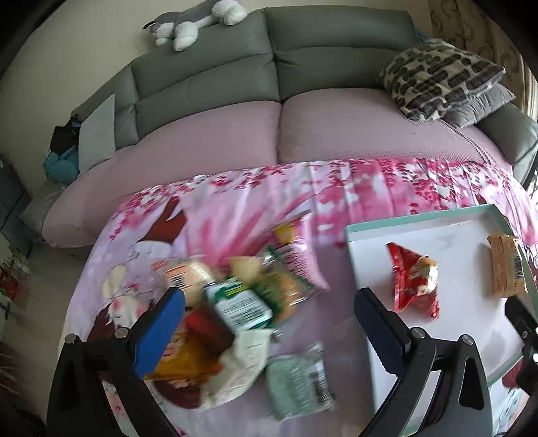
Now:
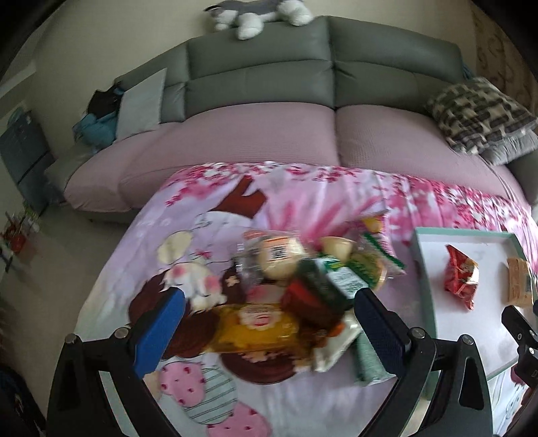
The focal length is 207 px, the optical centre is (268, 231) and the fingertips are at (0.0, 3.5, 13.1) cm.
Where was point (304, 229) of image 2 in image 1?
[218, 249]
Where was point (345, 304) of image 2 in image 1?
[231, 338]
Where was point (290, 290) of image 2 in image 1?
[187, 321]
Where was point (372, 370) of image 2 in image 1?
[283, 406]
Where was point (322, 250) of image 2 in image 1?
[230, 272]
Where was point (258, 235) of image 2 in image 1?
[162, 265]
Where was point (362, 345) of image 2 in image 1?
[270, 378]
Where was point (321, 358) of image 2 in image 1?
[208, 395]
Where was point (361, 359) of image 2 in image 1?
[272, 393]
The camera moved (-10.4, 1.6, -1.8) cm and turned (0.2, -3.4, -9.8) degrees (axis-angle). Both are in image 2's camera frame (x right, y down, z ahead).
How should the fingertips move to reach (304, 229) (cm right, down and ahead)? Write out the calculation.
Match in image 1: (218, 249)
Lens distortion: small
Corrected for the turn = (218, 249) rotated by (-0.2, 3.4, 9.8) degrees = (228, 242)
Disparity in x = 228 - 304 = -76 px
Pixels from centre = 228 - 268 = -40 px
Depth = (focal length * move right - pixels from centre * move ahead) / disparity = (207 * (-10.4) - (-40) * (-1.8)) / (-76) = (-2152.8 - 72) / (-76) = -2224.8 / (-76) = 29.3 cm
Right of the camera = (x - centre x) * depth / focal length = (304 - 268) * 29.3 / 207 = 5.1 cm
Down from the camera = (y - centre y) * depth / focal length = (229 - 231) * 29.3 / 207 = -0.3 cm
Offset = (right, down, depth) - fingertips = (5.1, -0.3, 29.3) - (0.0, 3.5, 13.1) = (5.1, -3.8, 16.2) cm
Is that point where the fingertips would close? no
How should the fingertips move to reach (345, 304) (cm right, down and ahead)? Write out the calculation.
Match in image 1: (231, 338)
Lens distortion: too large to triangulate
Depth: about 17.2 cm
Right of the camera: about 7.1 cm
Down from the camera: about 6.7 cm
Offset = (right, down, depth) - fingertips = (7.1, 6.7, 17.2) - (0.0, 3.5, 13.1) = (7.1, 3.2, 4.1) cm
Is that point where the fingertips would close? no
